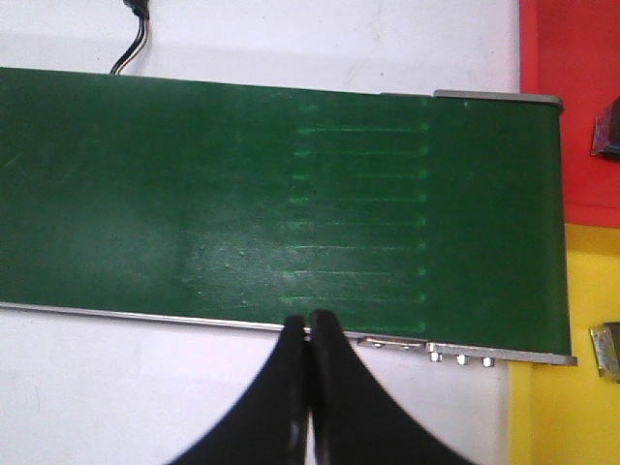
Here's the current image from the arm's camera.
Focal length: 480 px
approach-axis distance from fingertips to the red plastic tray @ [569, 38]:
31.5 cm.
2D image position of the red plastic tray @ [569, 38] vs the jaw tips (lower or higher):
Higher.
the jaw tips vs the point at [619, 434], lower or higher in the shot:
Higher.
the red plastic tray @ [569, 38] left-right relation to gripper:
Right.
